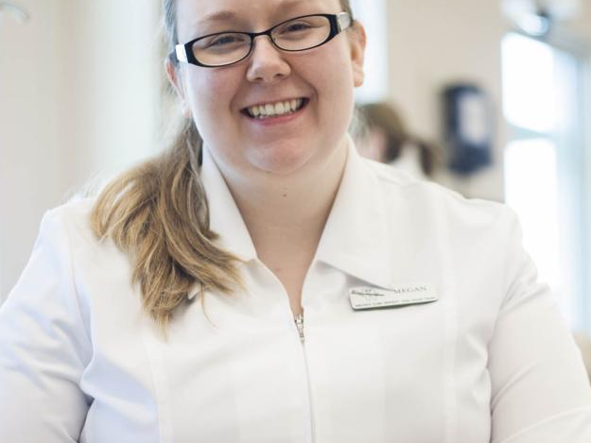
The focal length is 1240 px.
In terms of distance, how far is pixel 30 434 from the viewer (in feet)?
3.87

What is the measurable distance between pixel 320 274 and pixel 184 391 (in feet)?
0.61

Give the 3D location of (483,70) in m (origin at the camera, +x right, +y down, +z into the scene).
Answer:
(0.82, -0.66, 5.41)

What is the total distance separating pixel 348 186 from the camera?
52.1 inches

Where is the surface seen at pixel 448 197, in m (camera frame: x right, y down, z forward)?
(0.17, -0.03, 1.35)

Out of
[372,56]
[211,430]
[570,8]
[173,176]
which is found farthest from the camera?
[372,56]

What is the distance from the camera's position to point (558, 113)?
6192 mm

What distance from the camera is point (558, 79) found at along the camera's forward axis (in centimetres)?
620

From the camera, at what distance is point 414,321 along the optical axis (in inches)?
48.0

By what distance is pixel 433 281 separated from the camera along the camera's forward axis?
1.26 meters

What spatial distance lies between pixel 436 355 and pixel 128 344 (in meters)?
0.29

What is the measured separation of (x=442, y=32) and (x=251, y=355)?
13.6 ft

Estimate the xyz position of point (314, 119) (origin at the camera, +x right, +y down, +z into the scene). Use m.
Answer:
(0.02, -0.10, 1.26)

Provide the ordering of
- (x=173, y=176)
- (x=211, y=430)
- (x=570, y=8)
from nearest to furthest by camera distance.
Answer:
(x=211, y=430), (x=173, y=176), (x=570, y=8)

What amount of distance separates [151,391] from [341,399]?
176 millimetres

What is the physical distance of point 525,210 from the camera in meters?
5.81

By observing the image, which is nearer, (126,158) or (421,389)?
(421,389)

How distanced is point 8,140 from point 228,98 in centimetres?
214

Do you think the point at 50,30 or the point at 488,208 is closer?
the point at 488,208

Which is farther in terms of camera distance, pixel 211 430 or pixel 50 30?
pixel 50 30

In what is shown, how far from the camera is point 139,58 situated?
3445mm

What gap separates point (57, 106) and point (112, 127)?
0.16m

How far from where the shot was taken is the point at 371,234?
128 cm
